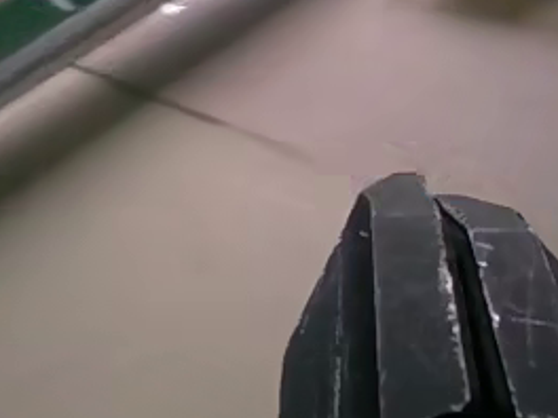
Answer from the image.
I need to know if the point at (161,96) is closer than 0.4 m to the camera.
no
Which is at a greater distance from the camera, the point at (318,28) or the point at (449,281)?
the point at (318,28)
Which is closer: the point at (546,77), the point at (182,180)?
the point at (546,77)
